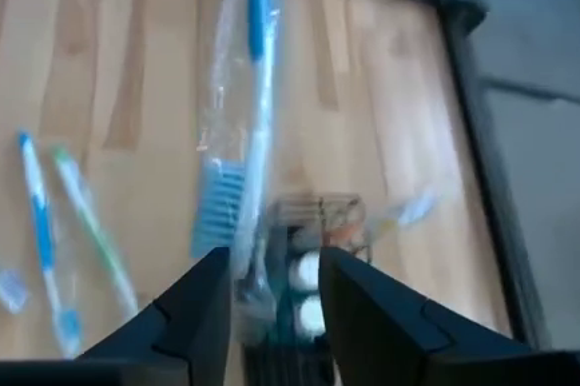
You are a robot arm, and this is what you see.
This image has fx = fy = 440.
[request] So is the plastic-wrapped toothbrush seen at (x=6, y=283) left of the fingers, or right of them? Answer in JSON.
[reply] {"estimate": "left"}
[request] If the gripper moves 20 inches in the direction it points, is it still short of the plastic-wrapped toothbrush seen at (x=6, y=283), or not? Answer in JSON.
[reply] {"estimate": false}
